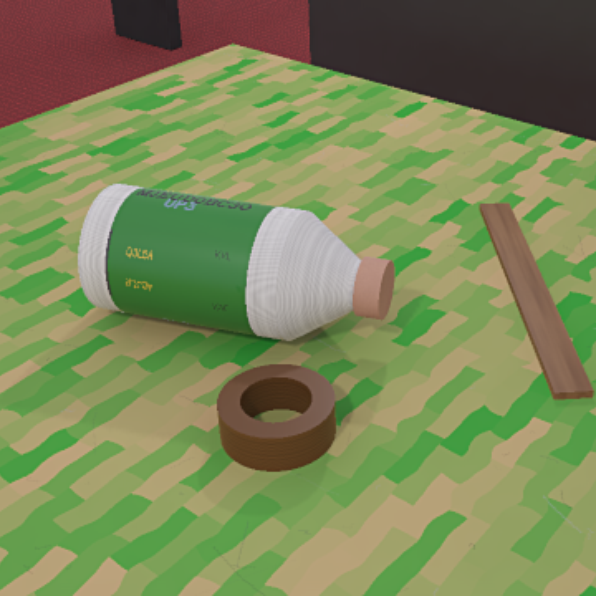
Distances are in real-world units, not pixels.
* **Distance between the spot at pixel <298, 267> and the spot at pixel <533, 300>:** 5.5 inches
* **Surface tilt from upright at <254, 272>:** 31 degrees
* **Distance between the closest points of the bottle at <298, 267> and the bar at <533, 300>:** 2.9 inches
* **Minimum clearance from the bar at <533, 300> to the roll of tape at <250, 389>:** 4.1 inches
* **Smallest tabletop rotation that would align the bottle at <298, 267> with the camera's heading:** 68 degrees
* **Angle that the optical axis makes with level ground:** 33 degrees
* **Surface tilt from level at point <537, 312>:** 0 degrees
